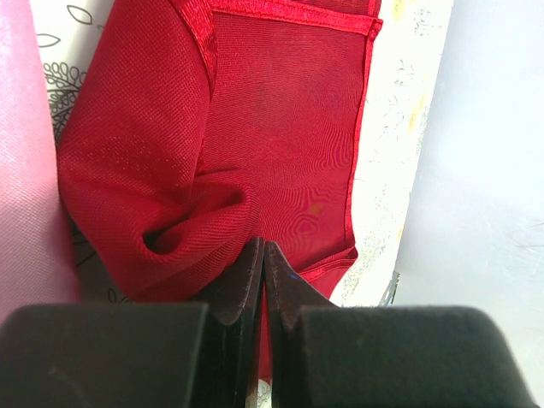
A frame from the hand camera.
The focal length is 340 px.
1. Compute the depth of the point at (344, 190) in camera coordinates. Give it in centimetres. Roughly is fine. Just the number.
25
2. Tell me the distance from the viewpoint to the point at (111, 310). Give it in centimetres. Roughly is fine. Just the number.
3
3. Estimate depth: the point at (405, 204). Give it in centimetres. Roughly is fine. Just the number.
54
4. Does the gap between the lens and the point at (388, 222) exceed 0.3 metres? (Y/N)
Y.
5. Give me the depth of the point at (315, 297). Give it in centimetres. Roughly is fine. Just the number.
8
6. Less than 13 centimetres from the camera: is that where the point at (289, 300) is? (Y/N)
Y.
